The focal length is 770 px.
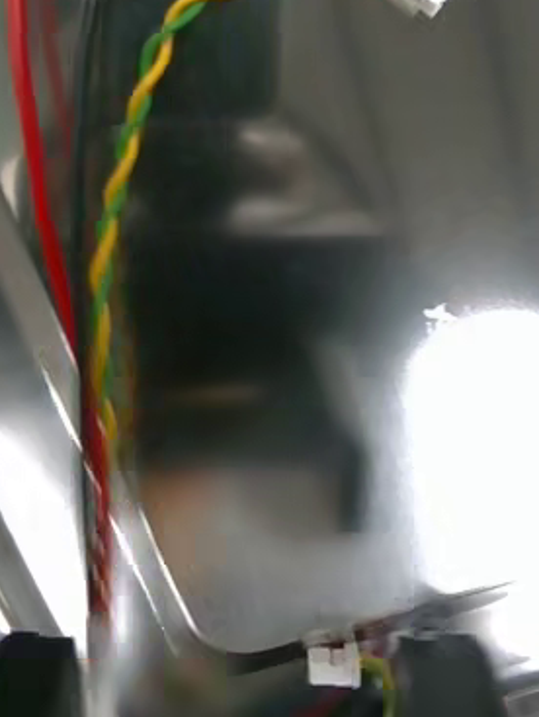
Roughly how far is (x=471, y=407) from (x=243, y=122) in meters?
0.053

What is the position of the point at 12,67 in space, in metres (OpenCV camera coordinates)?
(-0.031, -0.035, 0.090)

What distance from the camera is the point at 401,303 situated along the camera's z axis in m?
0.107

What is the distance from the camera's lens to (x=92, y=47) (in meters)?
0.090

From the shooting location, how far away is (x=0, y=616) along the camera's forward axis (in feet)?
0.402

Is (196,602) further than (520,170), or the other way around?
(196,602)

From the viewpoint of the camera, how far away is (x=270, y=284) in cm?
10.4

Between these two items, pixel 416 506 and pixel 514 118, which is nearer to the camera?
pixel 514 118

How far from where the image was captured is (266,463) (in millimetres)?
116

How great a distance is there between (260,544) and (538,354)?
0.050 metres

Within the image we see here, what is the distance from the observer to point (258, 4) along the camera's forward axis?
0.089 meters

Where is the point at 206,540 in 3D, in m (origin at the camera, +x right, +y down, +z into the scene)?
(-0.010, 0.028, 0.121)

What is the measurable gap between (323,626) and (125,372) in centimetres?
5.5

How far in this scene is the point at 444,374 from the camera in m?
0.112

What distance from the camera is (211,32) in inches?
3.55

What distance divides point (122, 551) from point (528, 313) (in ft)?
0.229

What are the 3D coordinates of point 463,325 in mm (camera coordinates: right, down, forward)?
(27, -5, 109)

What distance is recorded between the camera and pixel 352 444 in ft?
0.381

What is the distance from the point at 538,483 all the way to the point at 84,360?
71 millimetres

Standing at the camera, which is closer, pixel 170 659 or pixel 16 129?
pixel 16 129

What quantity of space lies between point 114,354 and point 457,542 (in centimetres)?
6.2
